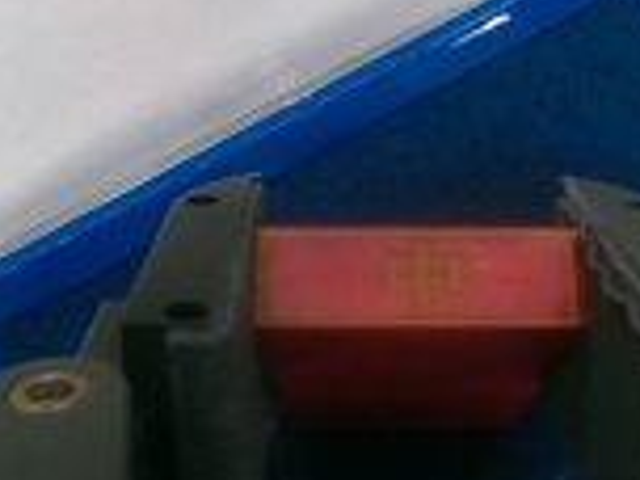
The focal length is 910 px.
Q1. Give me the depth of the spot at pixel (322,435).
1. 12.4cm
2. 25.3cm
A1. 1. 12.4cm

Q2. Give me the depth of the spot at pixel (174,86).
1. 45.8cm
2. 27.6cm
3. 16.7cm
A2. 3. 16.7cm

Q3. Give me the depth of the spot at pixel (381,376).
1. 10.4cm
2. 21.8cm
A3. 1. 10.4cm

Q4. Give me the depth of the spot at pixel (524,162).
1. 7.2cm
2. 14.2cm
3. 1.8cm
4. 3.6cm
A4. 2. 14.2cm

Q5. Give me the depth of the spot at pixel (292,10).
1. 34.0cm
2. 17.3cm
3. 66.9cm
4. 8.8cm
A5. 2. 17.3cm

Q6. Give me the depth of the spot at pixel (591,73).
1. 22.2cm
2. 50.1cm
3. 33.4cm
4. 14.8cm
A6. 4. 14.8cm

